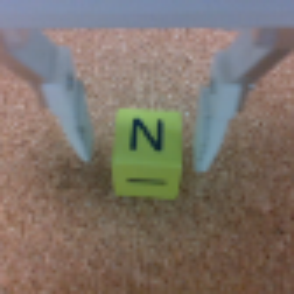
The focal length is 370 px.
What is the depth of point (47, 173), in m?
0.21
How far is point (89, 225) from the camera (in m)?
0.19
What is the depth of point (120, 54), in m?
0.26
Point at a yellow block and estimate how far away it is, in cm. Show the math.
Pixel: (148, 152)
Opposite edges: (147, 110), (147, 194)
Size in the image = 194 − 110 = 84 px
Actual size ≈ 4.4 cm
Distance = focal length × actual size ÷ size in the image = 370 × 4.4 ÷ 84 = 19.4 cm
